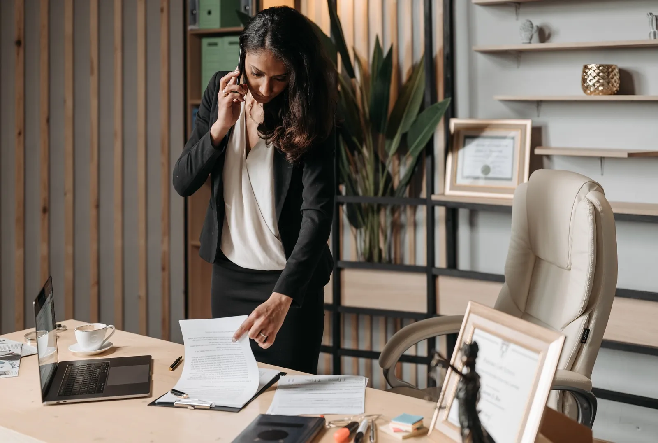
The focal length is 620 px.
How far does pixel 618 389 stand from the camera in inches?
112

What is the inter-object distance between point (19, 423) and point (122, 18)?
112 inches

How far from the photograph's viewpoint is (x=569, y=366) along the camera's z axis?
5.25 ft

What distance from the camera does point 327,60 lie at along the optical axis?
1737mm

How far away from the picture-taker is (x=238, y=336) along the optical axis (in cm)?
142

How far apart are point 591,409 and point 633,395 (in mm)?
1275

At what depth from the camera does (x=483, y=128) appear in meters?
2.94

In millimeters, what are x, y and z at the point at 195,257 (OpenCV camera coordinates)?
(-769, 209, 3572)

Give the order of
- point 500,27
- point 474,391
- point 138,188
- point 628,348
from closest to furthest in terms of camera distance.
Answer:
point 474,391
point 628,348
point 500,27
point 138,188

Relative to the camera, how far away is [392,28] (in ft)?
10.4

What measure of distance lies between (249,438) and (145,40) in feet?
9.52

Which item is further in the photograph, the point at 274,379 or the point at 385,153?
the point at 385,153

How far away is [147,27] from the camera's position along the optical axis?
11.7ft

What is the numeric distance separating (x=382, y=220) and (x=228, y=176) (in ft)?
5.49

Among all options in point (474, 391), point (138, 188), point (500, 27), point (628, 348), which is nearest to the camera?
point (474, 391)

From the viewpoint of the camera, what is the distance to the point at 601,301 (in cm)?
159

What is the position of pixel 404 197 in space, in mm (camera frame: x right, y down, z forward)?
(371, -117, 3078)

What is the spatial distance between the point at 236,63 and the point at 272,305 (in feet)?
6.93

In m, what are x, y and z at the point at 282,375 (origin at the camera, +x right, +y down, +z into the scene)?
(-0.12, 0.38, 1.55)

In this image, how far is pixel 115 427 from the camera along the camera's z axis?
1.28m

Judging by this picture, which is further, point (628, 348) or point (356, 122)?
point (356, 122)

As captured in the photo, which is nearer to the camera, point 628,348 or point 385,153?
point 628,348

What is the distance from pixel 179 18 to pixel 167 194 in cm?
99
